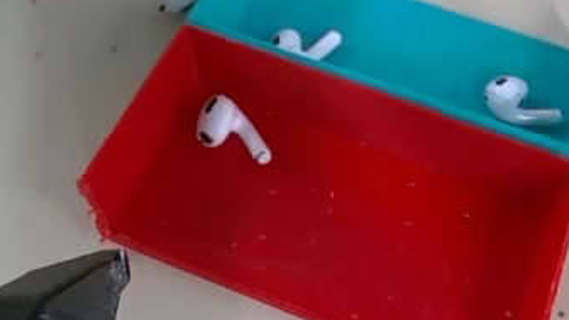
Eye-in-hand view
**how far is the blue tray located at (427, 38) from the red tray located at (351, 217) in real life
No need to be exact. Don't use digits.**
ten centimetres

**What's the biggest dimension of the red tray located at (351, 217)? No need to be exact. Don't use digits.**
sixteen centimetres

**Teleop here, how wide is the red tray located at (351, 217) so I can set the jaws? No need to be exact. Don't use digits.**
nine centimetres

